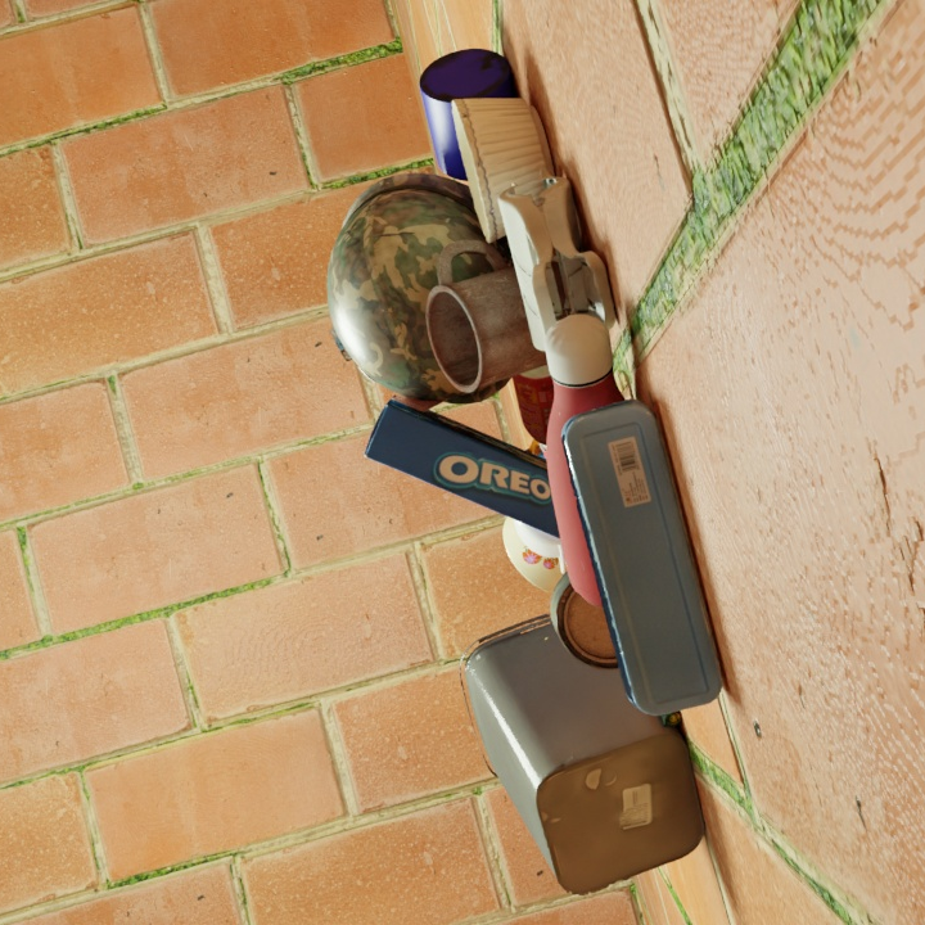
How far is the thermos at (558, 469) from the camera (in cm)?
84.0
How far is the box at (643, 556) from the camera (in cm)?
78.3
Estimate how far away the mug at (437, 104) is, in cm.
103.9
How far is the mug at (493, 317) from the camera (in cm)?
97.5
